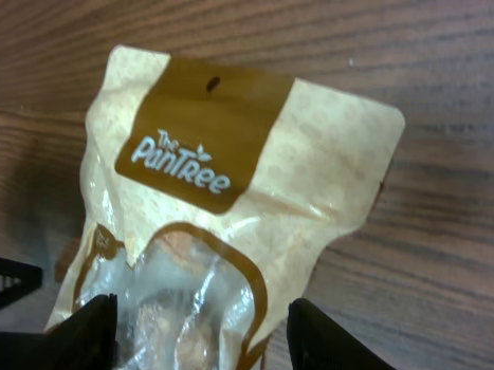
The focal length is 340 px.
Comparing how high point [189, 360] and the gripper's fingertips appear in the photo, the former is lower.
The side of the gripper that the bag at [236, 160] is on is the right.
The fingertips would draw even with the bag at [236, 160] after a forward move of 2.3 inches.
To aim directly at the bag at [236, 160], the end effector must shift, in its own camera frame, up.
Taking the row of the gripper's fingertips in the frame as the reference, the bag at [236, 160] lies above it.
